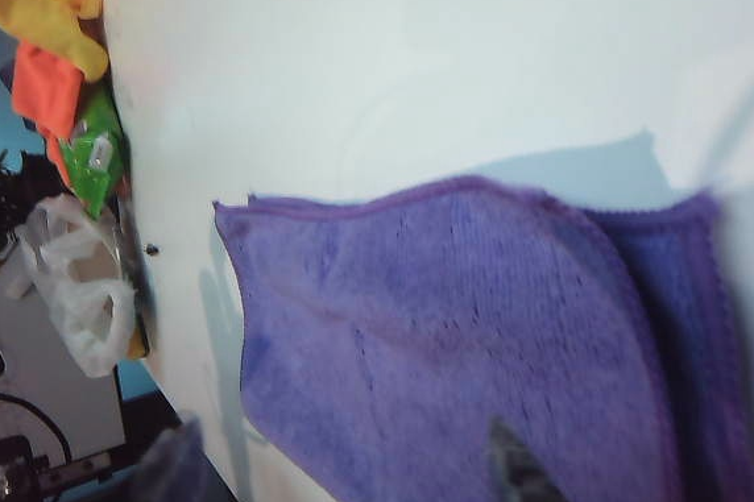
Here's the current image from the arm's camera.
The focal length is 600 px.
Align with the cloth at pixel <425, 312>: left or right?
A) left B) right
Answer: B
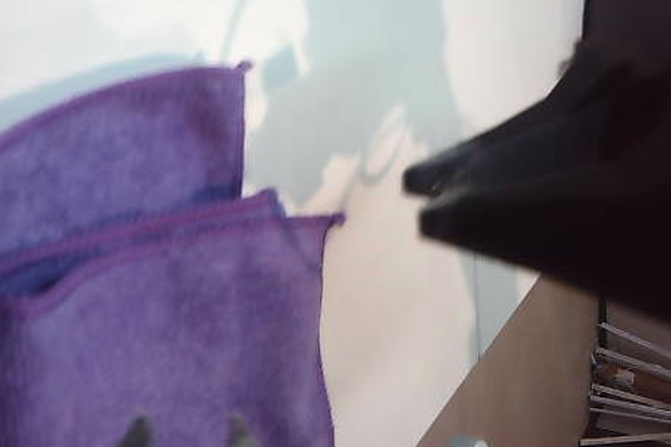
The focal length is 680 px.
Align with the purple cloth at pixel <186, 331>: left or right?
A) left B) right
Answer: A
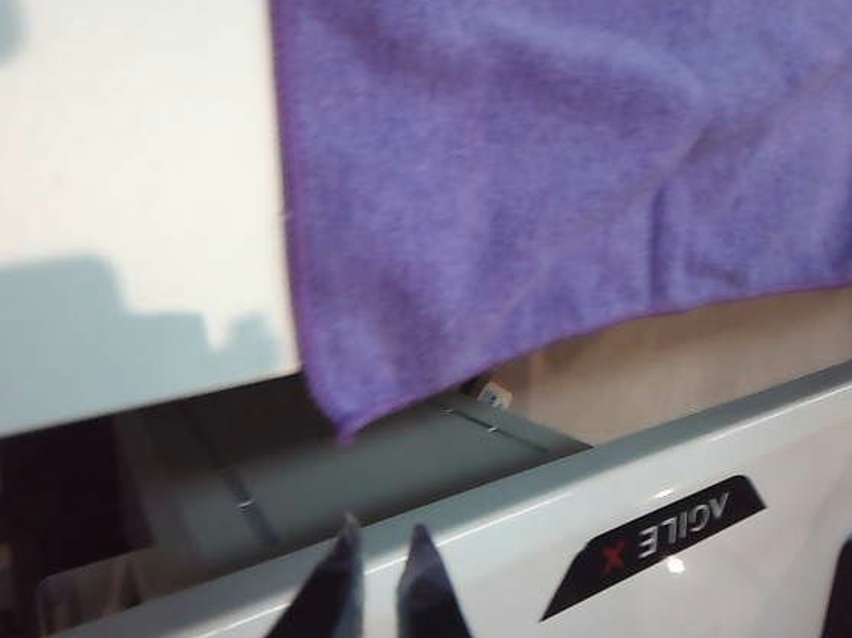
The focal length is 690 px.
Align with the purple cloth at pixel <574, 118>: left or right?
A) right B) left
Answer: A
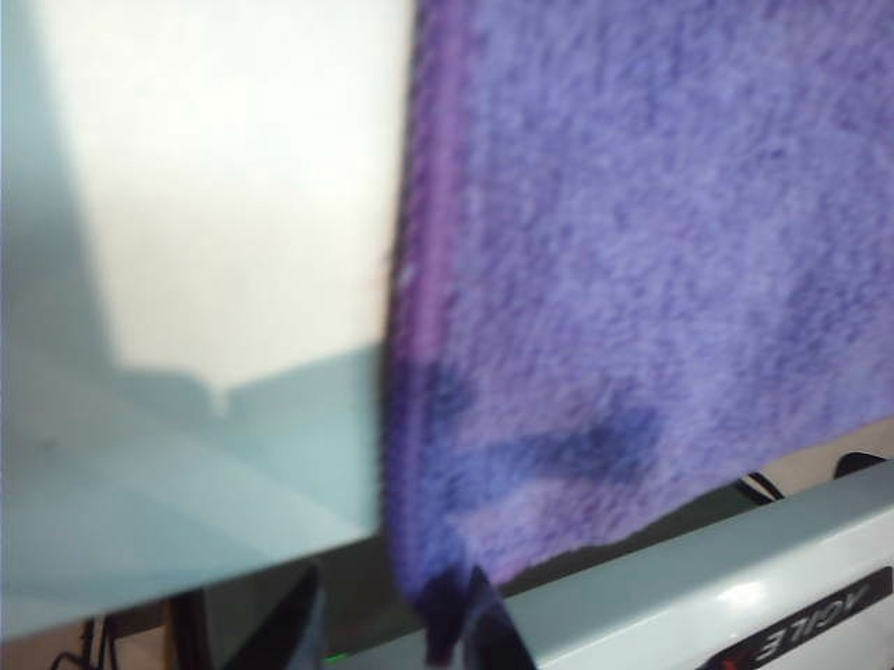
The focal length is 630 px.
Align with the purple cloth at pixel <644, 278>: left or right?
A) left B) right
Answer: B
